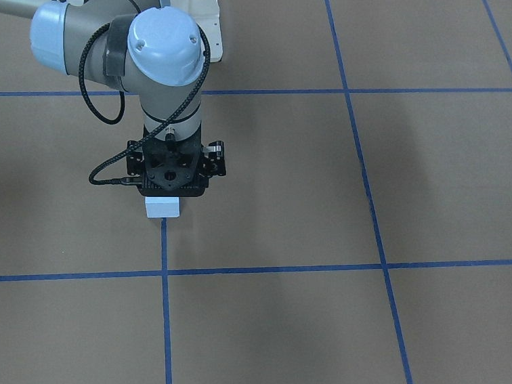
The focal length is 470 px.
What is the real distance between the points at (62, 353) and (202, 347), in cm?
23.0
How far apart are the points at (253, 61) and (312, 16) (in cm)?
20.6
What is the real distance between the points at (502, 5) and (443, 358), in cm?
90.3
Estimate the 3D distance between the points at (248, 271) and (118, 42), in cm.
48.0
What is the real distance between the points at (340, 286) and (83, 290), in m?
0.46
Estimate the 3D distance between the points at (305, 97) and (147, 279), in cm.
52.1
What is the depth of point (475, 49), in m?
1.09
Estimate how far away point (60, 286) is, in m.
0.81
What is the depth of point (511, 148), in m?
0.98
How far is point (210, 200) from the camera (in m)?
0.89
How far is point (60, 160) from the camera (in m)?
0.92
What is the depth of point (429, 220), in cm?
89.6
